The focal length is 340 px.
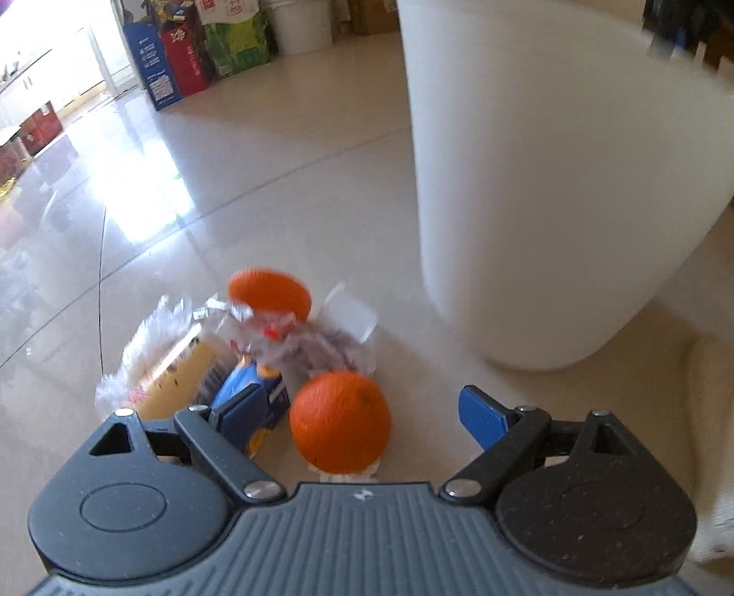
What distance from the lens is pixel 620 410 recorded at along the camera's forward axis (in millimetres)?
245

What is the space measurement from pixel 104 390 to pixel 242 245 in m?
0.242

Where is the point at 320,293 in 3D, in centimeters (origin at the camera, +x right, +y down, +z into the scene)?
(-4.7, -1.4, 35.1)

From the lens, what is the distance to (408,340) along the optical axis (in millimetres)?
314

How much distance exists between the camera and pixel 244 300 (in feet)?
0.907

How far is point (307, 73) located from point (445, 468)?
1001 mm

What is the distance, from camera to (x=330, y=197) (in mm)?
436

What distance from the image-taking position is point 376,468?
25.2cm

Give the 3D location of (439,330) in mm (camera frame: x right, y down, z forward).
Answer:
(70, 22, 317)

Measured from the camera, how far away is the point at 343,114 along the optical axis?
58.7 cm

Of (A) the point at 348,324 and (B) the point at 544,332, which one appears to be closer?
(B) the point at 544,332

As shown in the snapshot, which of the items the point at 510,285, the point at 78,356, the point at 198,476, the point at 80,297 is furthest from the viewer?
the point at 80,297

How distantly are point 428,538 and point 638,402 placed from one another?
329 mm

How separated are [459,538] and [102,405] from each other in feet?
1.195

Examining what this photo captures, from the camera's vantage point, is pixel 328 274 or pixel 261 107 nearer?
pixel 328 274

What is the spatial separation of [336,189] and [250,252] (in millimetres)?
148

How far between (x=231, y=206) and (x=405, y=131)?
1.023ft

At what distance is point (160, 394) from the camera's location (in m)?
0.230

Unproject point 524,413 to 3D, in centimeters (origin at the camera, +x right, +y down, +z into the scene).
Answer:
(5.0, 3.4, 9.6)

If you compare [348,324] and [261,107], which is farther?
[261,107]

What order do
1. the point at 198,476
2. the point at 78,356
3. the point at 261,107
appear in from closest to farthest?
the point at 198,476
the point at 78,356
the point at 261,107

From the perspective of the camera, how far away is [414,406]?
279 mm

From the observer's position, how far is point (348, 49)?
3.083 ft
